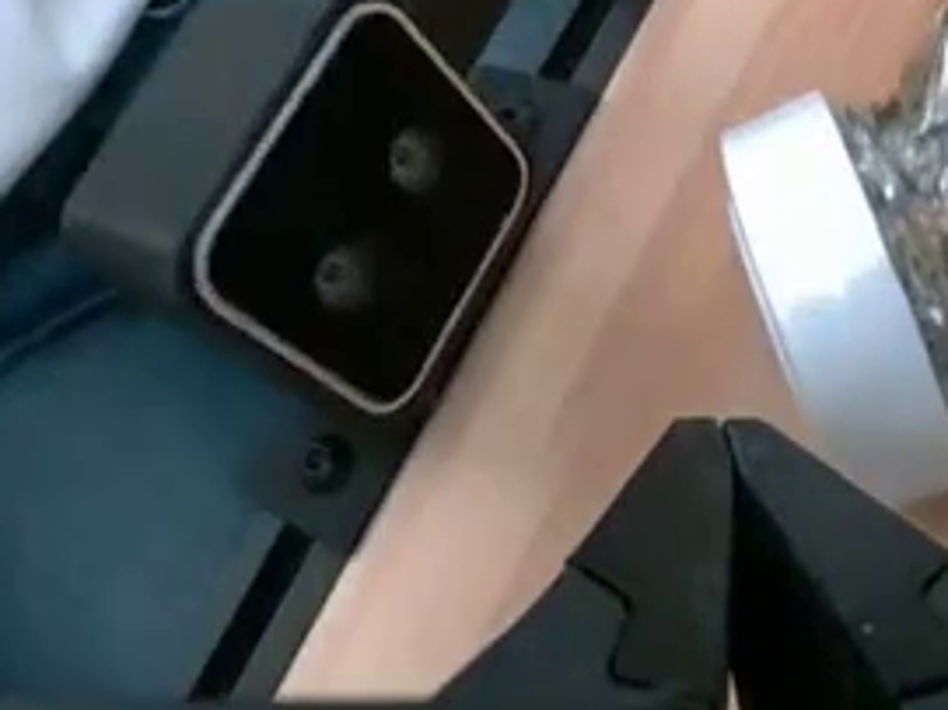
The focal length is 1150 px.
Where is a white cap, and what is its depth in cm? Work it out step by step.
Position in the image: (809, 243)
Edges: (759, 119), (911, 499)
Apparent size = sqrt((911 - 759)**2 + (499 - 119)**2) = 409 px
Real size ~ 4.2 cm
Distance from the camera = focal length * real size / apparent size = 1150 * 4.2 / 409 = 11.8 cm
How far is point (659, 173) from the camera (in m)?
0.167
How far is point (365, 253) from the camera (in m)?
0.139
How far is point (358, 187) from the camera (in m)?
0.136
